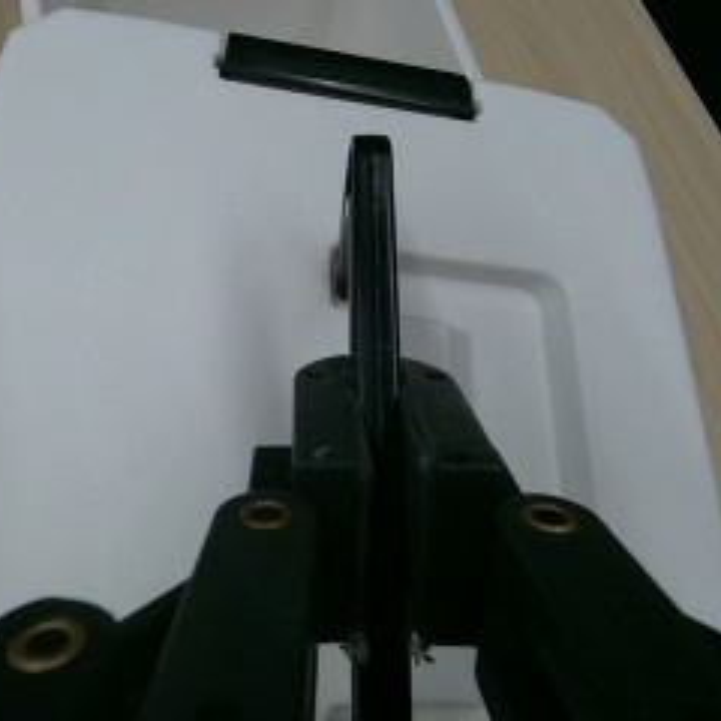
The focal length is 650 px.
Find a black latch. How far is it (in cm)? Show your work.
Location: (346, 76)
Edge pixels: (221, 54), (473, 98)
Apparent size = sqrt((473 - 221)^2 + (98 - 54)^2) = 256 px
True size: about 6.6 cm
Depth = focal length * true size / apparent size = 650 * 6.6 / 256 = 16.8 cm
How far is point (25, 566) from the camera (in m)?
0.093
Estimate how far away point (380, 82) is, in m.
0.166
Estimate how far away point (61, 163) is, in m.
0.132
